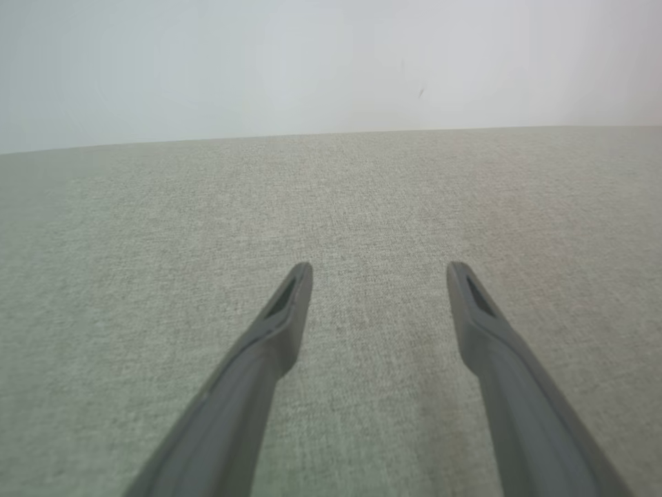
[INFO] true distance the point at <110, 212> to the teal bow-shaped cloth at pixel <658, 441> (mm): not in the image
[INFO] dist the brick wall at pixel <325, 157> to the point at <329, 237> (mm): can't see any brick wall
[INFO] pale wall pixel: <347, 62>
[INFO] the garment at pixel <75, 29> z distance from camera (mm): not found
